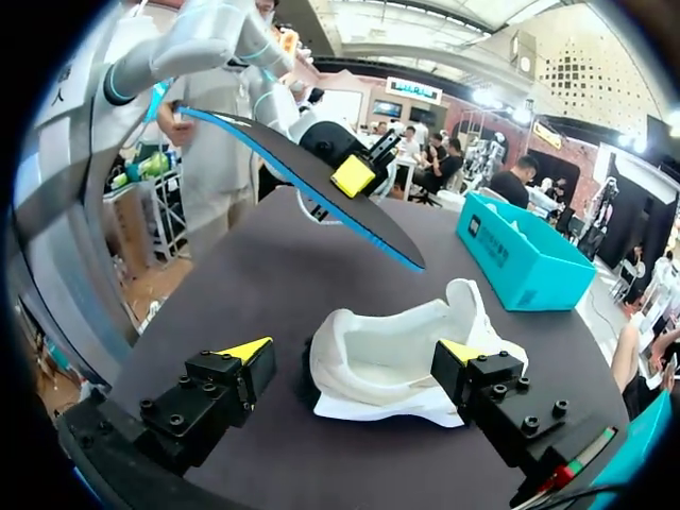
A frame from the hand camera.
Input: i need the depth for the point at column 439, row 185
Report lengths in centimeters. Roughly is fine. Answer in a sentence.
Output: The depth is 279 centimetres.
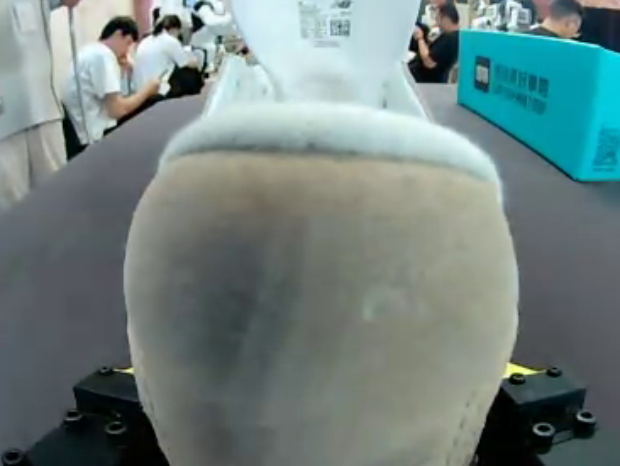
Input: i need the depth for the teal box at column 586, row 110
Report lengths in centimeters. Roughly is fine. Answer in a sentence.
Output: The depth is 25 centimetres.
